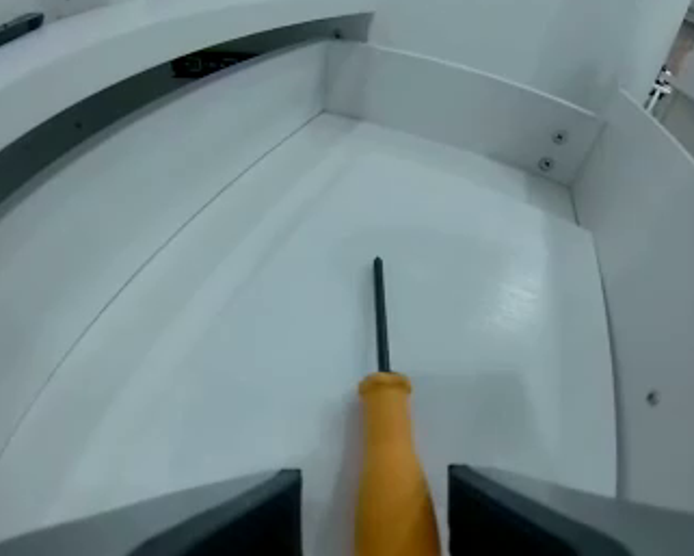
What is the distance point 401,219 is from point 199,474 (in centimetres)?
18.0

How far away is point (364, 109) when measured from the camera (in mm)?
339

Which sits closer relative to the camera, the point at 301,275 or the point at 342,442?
the point at 342,442

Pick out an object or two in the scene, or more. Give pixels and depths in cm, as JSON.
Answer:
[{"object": "screwdriver", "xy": [398, 485], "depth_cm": 7.9}, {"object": "open drawer", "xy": [117, 390], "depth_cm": 12.6}]

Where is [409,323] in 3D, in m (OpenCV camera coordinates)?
(0.031, 0.022, 0.155)

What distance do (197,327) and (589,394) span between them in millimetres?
196

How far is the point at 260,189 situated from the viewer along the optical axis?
0.236 metres

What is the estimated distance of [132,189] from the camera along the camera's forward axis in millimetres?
161

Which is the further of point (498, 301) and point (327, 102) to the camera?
point (327, 102)

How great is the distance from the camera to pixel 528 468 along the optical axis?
10.6cm

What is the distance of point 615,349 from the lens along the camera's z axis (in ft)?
0.479

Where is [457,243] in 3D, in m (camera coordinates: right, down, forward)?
(0.069, -0.023, 0.198)

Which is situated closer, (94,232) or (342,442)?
(342,442)

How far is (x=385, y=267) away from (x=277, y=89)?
0.633ft

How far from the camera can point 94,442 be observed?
0.109 meters

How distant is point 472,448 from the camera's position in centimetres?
11.2

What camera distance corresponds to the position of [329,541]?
0.090 m

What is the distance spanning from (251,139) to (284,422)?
0.220m
